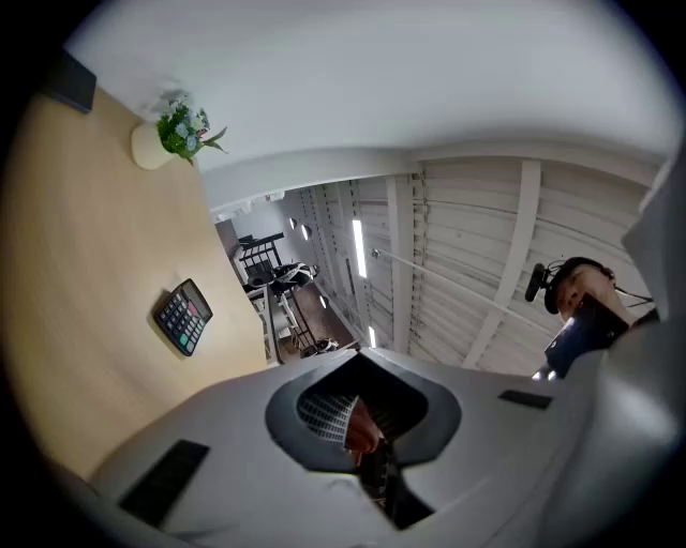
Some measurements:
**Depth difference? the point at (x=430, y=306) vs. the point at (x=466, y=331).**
0.59 metres.

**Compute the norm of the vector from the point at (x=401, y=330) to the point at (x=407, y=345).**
0.75 metres.

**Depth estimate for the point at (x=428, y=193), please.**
2.08 metres.

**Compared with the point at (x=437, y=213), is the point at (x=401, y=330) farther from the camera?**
Yep.

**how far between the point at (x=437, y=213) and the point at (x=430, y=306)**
1.71 metres.

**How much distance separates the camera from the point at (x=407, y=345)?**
3.99 metres.

